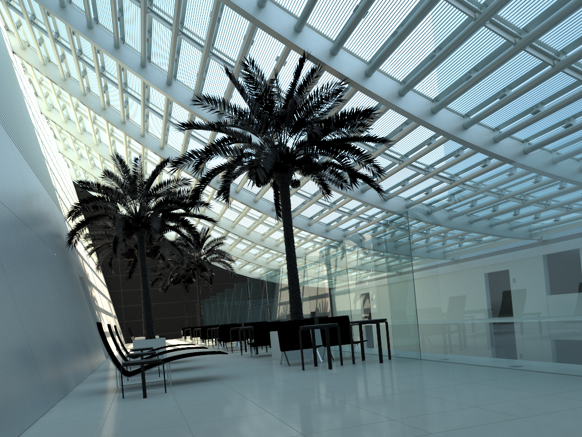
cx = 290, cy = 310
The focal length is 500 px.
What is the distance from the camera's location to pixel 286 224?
38.3 ft

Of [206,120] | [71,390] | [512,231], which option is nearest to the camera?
[512,231]

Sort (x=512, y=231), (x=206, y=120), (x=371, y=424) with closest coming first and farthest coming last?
(x=371, y=424) < (x=512, y=231) < (x=206, y=120)

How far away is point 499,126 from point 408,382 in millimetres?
9476

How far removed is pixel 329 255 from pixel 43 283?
5.99m

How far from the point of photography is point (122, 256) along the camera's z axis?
1958 cm

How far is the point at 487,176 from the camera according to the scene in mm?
6749

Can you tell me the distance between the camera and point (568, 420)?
3725 mm

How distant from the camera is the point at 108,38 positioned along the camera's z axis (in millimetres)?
15989

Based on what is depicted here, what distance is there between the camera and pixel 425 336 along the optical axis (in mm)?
8562

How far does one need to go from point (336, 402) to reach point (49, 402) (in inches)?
161

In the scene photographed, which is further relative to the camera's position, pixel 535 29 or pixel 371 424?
pixel 535 29

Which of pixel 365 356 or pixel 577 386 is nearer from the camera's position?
pixel 577 386

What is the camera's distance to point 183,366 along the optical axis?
12.0m

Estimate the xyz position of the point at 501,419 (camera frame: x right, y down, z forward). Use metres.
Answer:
(1.66, 0.86, 3.93)

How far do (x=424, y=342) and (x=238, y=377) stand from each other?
3.27 m

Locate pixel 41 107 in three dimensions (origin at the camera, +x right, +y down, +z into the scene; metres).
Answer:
(-13.34, -10.85, 26.52)

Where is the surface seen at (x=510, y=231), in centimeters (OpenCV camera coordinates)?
(285, -103, 642)

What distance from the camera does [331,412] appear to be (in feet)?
15.7

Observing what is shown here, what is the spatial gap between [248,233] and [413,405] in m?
25.4

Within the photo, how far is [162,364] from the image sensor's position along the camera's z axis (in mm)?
7338

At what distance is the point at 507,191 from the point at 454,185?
1024 cm

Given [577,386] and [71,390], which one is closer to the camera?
[577,386]
